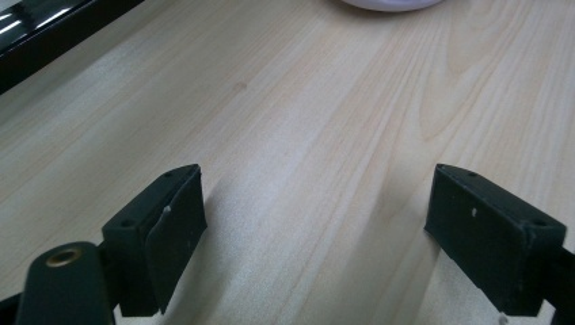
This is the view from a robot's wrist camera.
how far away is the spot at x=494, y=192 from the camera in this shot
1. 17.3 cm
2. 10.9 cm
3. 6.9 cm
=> 3
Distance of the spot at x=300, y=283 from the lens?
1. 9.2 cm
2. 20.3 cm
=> 1
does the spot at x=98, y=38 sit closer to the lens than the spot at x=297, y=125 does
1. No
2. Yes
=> 1
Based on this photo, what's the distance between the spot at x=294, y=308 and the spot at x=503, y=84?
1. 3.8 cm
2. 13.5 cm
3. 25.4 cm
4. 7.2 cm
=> 2
